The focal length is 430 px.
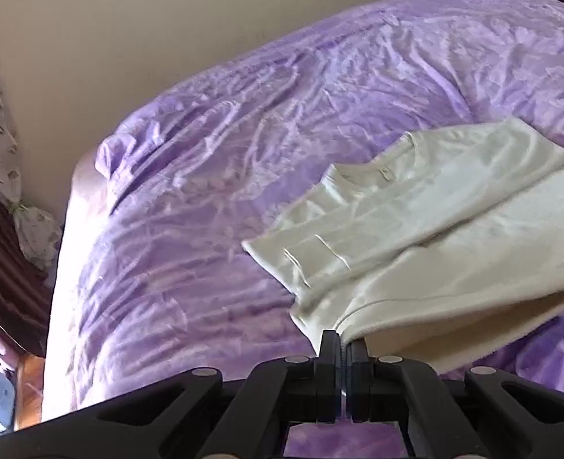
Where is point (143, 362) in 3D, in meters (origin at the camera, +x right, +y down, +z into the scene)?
(-0.171, 0.158, 0.478)

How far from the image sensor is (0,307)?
1.462 meters

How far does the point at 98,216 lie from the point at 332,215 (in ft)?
2.434

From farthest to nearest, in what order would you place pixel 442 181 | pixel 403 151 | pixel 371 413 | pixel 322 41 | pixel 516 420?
pixel 322 41 > pixel 403 151 > pixel 442 181 > pixel 371 413 > pixel 516 420

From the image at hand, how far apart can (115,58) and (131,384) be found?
1.887 metres

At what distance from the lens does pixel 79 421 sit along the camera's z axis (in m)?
0.069

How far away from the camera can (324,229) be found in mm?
612

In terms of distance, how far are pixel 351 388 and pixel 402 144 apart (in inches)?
27.65

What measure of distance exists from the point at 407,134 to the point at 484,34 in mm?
501

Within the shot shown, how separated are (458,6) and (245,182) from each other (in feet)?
3.146

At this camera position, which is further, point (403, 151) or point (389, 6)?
point (389, 6)

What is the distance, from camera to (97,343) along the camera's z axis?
554mm

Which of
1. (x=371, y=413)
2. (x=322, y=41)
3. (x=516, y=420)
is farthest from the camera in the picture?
(x=322, y=41)

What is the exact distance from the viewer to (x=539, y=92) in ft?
2.227

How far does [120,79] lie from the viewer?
6.399 feet

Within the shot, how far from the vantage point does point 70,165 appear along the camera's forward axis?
2066 mm

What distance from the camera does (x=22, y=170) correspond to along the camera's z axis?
1966 mm

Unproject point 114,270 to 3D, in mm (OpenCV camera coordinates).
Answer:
(-280, 66, 667)

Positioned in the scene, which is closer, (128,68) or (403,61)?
(403,61)

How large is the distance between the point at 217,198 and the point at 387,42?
0.735 m

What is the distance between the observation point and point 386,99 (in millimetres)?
879

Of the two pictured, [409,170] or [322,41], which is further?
[322,41]

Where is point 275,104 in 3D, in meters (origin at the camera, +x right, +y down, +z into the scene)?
(-0.020, -0.311, 1.029)
